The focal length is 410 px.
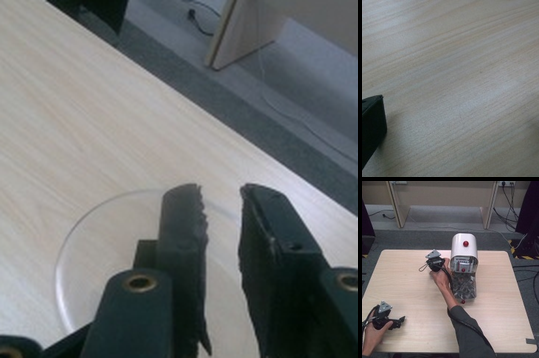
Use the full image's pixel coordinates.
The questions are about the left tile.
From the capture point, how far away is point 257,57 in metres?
1.801

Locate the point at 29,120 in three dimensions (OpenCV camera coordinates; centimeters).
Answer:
(-10.3, -4.0, 28.1)

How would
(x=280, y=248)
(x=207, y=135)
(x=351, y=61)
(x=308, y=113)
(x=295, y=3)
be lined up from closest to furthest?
(x=280, y=248)
(x=207, y=135)
(x=295, y=3)
(x=308, y=113)
(x=351, y=61)

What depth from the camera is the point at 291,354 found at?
0.261 feet

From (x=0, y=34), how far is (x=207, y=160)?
20.1 centimetres

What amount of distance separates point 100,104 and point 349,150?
1.396m

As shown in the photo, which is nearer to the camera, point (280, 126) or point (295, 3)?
point (295, 3)

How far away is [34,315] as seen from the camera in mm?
195

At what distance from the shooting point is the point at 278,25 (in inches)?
69.88

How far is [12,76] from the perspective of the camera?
30.8 centimetres

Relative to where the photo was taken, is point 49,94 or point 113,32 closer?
point 49,94

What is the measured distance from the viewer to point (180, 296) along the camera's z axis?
0.252 ft

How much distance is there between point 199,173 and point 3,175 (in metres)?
0.129

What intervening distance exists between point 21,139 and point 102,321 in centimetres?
23.2

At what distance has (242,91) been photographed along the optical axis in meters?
1.592

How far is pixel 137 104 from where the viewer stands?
326mm

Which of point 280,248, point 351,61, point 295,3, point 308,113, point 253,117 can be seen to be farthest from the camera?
point 351,61

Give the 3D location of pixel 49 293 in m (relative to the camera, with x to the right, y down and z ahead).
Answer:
(-0.065, 0.058, 0.204)

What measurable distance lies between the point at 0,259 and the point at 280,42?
196.2cm

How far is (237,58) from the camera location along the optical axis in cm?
168.3

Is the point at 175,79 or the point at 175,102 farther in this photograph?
the point at 175,79

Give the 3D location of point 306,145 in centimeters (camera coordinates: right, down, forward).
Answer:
(46.1, -12.2, 147.1)

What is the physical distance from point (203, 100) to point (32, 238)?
1.317 m
